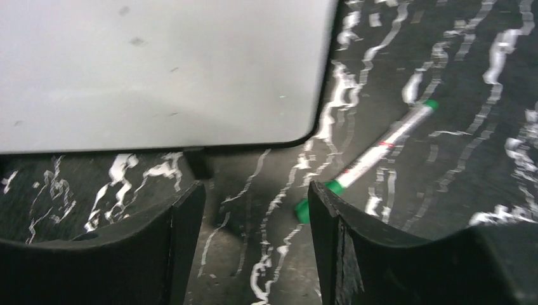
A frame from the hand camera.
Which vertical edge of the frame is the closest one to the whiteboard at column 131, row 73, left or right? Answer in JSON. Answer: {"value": "left"}
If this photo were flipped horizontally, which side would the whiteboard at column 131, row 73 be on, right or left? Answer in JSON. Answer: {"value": "right"}
